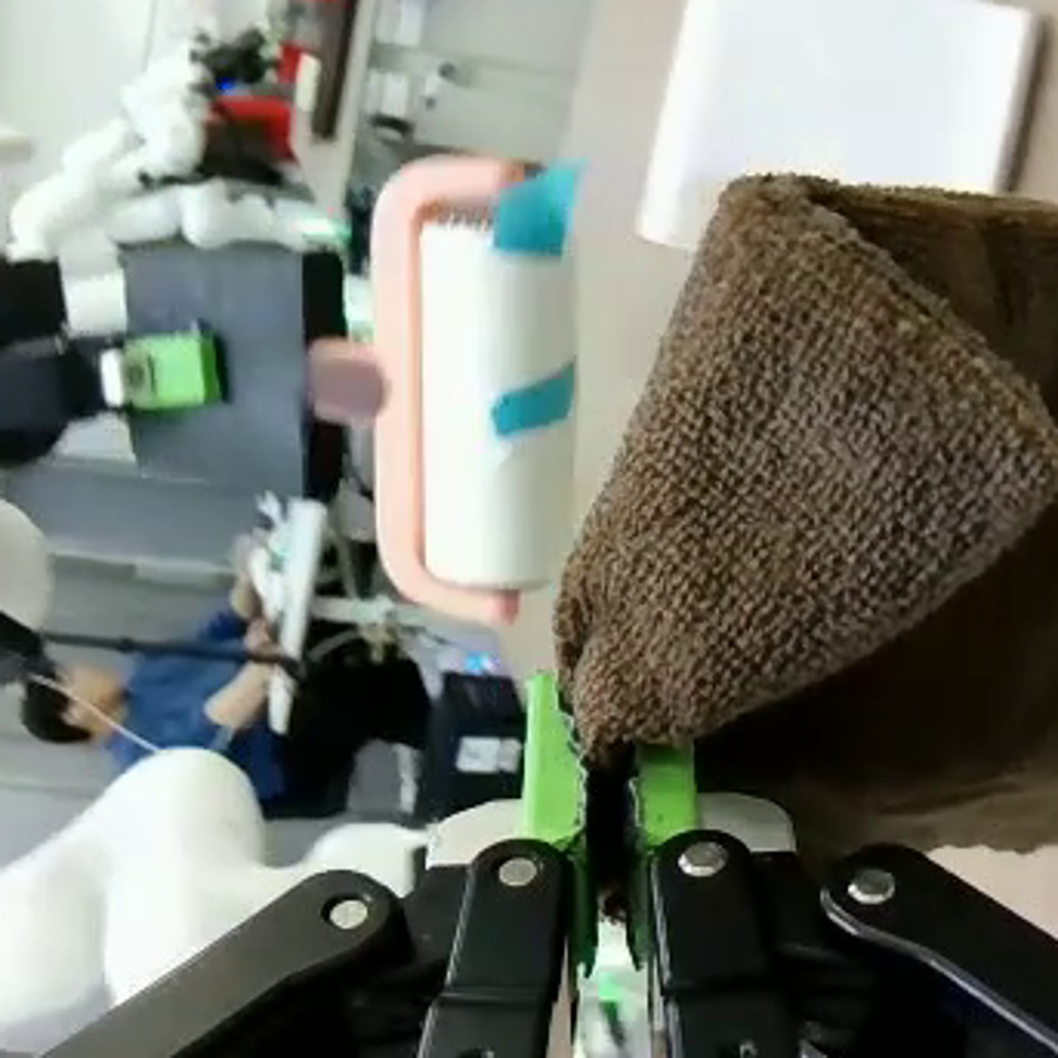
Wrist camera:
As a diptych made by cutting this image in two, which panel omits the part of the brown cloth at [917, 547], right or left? left
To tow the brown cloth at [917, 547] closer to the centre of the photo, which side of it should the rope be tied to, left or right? left
